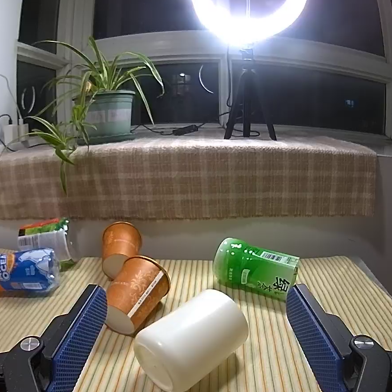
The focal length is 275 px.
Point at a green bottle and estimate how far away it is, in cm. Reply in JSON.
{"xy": [255, 270], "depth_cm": 36.1}
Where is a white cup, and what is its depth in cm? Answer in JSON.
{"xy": [193, 341], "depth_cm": 21.7}
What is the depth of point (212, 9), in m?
0.479
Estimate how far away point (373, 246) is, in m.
0.513
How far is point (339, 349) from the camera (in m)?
0.070
